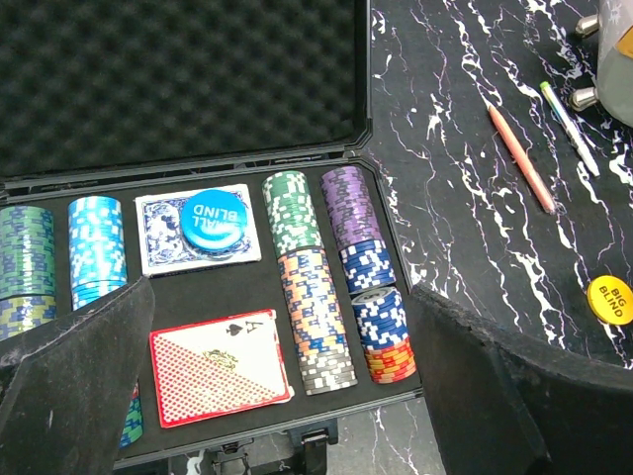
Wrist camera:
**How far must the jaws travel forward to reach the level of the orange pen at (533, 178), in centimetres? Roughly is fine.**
27 cm ahead.

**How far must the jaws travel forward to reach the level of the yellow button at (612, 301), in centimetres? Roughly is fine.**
14 cm ahead.

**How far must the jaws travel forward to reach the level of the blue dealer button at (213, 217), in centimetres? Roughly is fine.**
14 cm ahead.

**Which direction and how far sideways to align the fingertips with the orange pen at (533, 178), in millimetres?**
Maybe 274 mm to the right.

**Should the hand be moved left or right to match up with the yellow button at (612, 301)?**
right

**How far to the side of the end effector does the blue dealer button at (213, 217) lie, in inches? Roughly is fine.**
Looks like 2 in to the left.

